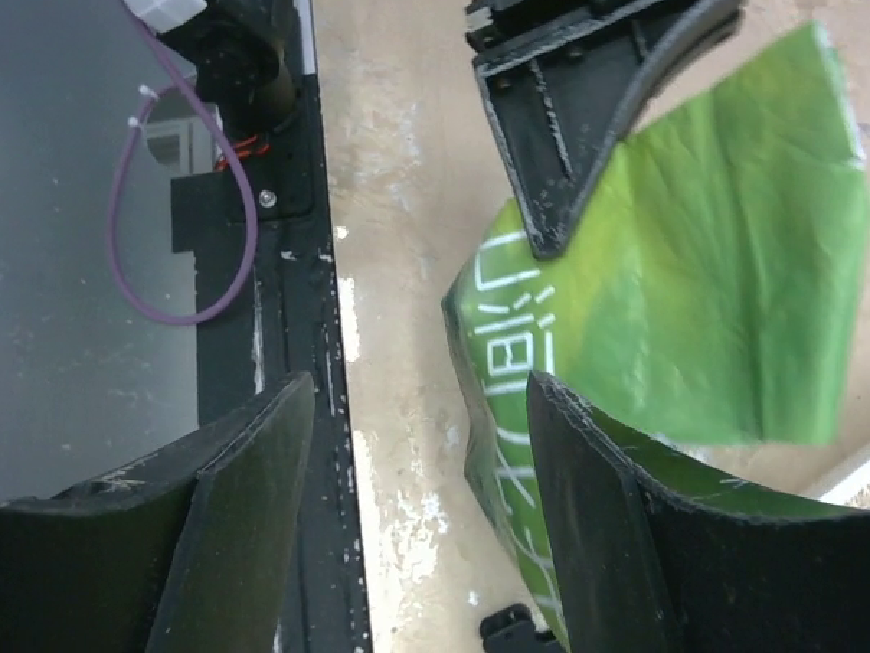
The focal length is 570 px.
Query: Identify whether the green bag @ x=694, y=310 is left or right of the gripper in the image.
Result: right
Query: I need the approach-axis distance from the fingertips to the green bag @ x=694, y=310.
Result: 4.7 centimeters
